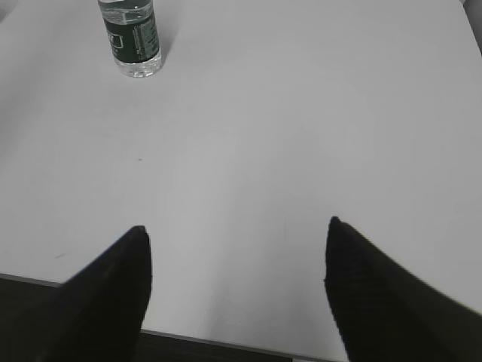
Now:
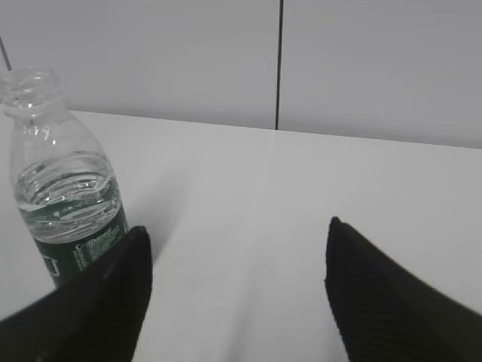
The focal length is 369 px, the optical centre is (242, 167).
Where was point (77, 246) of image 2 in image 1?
[135, 27]
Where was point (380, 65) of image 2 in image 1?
out of view
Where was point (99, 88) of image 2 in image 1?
out of view
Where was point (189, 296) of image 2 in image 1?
[190, 71]
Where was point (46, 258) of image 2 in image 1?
[114, 35]
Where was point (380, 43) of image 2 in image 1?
out of view
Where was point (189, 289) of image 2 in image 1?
[190, 68]
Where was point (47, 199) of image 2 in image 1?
out of view
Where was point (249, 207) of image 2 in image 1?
[224, 24]
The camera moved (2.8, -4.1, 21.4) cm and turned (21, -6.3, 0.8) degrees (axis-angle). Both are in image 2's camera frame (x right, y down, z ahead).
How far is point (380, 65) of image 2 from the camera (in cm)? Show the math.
In image 1: out of view, so can't triangulate
Depth: about 45.7 cm
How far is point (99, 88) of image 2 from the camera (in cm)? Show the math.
In image 1: out of view, so can't triangulate
Depth: about 56.1 cm
